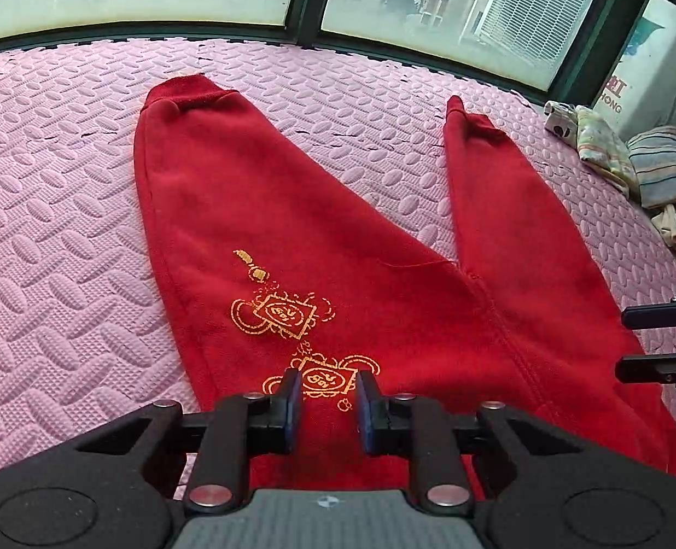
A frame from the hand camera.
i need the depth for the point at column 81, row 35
438 millimeters
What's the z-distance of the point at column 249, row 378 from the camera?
171 millimeters
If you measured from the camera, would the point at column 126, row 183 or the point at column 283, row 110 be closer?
the point at column 126, row 183
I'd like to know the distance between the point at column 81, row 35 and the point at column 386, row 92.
463 millimeters
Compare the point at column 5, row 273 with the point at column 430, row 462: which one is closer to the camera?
the point at column 430, row 462
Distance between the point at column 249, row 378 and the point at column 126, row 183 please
179 millimeters
